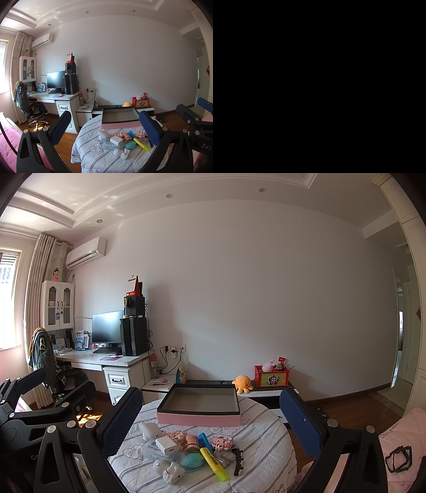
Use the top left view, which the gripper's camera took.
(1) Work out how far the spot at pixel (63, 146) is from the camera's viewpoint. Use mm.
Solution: That's 949 mm.
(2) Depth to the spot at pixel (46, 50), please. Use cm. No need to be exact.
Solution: I'd estimate 167 cm.
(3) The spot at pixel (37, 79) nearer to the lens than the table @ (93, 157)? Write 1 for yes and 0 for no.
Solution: 0
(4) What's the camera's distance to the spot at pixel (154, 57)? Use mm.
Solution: Roughly 1542 mm from the viewpoint.
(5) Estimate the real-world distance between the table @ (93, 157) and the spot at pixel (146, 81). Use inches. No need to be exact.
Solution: That's roughly 68 in.
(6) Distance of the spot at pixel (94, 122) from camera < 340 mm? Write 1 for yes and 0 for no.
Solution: 0
